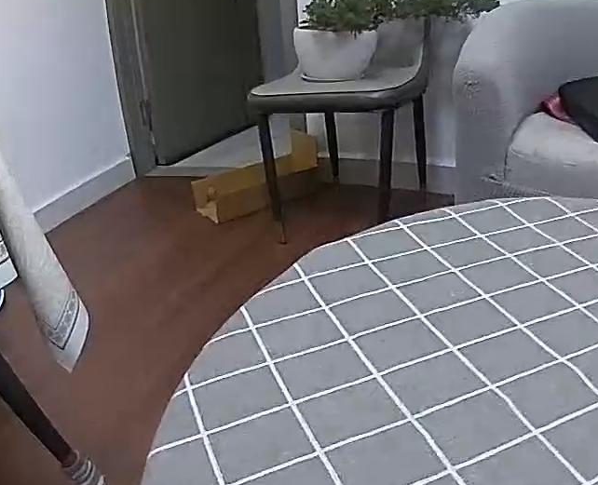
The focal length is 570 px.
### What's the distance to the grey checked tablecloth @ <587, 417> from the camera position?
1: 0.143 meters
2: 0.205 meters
2

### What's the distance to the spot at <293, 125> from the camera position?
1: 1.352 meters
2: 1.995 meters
2

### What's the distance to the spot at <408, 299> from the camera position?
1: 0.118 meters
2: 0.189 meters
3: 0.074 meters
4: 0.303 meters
4

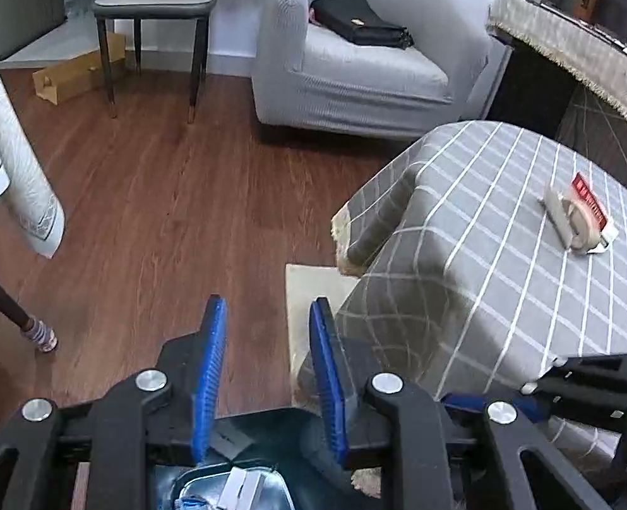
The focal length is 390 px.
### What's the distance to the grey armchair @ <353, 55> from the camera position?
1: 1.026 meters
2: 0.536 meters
1

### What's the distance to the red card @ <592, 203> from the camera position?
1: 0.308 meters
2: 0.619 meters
1

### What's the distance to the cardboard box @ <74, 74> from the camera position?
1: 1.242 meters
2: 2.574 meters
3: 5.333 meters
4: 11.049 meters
1

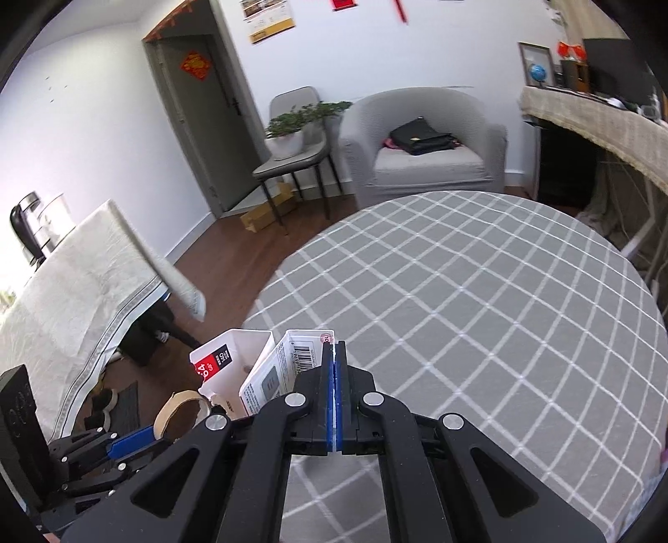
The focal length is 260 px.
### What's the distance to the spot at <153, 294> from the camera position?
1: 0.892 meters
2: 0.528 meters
2

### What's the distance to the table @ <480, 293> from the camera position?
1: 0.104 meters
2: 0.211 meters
2

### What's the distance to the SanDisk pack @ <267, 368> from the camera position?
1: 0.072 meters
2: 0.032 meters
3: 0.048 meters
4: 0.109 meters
4

